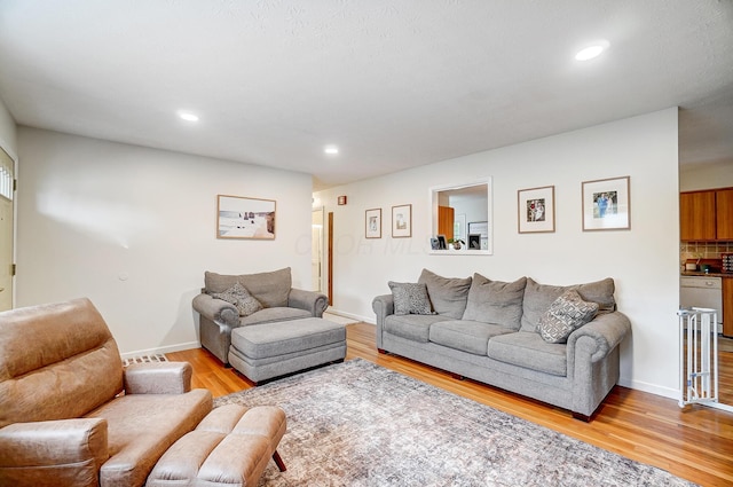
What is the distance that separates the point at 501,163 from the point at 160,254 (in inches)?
171

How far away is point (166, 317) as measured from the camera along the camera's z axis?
419 cm

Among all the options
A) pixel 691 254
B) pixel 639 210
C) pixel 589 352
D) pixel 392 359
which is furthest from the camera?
pixel 691 254

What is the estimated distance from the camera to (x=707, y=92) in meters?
2.63

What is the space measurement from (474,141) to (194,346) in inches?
170

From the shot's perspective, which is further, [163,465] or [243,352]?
[243,352]

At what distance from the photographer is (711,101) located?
280cm

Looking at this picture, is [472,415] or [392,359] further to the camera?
[392,359]

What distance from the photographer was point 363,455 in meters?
2.10

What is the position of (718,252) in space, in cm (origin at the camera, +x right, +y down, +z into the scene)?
(561, 15, 536)

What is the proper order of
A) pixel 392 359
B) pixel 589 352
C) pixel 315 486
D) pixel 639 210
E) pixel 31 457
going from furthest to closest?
1. pixel 392 359
2. pixel 639 210
3. pixel 589 352
4. pixel 315 486
5. pixel 31 457

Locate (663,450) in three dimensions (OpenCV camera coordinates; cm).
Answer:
(190, 132, 215)

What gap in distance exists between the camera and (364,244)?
5973 millimetres

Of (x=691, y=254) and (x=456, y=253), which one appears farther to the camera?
(x=691, y=254)

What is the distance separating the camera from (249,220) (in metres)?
4.88

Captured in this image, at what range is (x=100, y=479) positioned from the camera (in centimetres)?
133

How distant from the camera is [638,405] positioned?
2.79 meters

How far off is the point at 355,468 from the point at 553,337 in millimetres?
1927

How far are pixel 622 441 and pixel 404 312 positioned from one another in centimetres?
228

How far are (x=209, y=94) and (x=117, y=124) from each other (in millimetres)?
1377

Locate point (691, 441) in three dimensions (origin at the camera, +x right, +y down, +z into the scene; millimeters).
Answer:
(2171, 1325, 2252)

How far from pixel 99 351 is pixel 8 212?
89.8 inches

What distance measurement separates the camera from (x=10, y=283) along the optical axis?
127 inches
